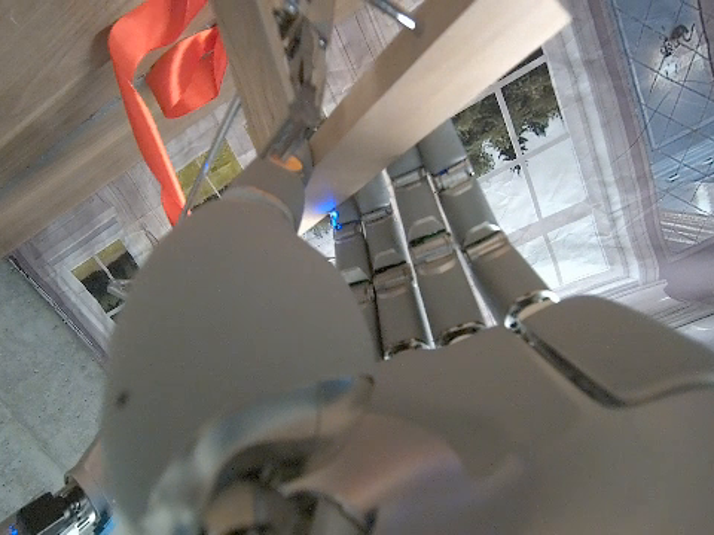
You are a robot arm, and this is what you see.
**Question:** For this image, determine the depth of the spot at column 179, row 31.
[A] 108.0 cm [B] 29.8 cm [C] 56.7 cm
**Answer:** [B]

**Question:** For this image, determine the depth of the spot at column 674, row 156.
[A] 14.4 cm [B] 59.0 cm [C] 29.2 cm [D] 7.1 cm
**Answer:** [B]

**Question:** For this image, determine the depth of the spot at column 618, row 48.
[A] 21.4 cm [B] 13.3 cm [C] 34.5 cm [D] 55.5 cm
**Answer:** [D]

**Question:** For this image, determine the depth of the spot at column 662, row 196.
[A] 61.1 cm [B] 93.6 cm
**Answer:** [A]

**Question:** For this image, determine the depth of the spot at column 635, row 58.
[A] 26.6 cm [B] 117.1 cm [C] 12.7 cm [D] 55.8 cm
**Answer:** [D]

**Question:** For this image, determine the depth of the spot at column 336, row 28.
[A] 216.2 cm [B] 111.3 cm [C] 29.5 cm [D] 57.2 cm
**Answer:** [D]

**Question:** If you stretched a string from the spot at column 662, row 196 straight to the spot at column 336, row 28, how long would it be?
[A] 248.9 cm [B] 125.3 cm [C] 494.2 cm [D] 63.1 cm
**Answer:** [D]

